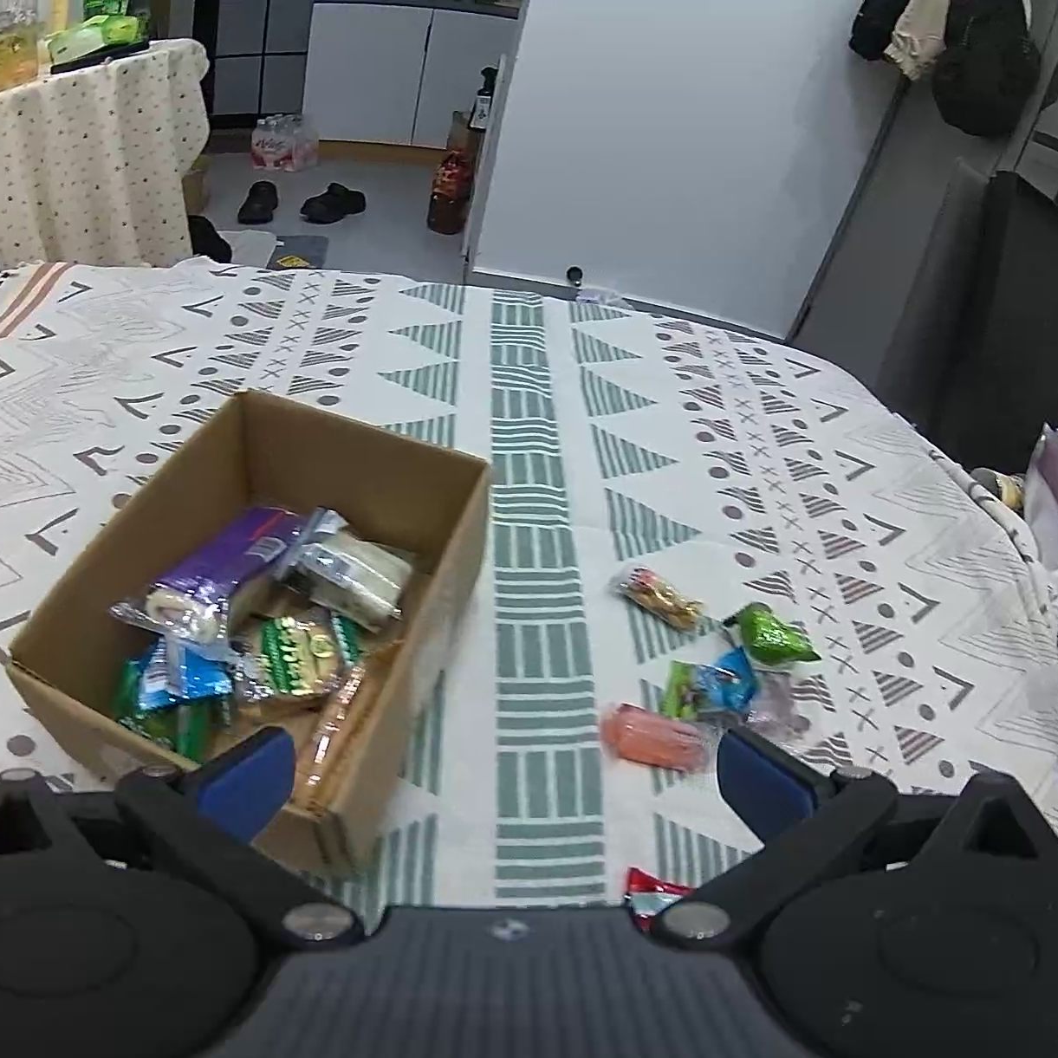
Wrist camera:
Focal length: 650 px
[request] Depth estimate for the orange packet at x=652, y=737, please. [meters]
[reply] 0.325 m.
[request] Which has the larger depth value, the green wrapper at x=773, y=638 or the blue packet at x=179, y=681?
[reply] The green wrapper.
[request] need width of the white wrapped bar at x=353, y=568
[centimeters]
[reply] 4.1 cm.
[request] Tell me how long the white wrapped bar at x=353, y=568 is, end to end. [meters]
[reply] 0.061 m.
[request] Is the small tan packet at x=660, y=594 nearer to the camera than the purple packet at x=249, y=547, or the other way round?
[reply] The purple packet.
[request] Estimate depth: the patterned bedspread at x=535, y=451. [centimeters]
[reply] 49.8 cm.
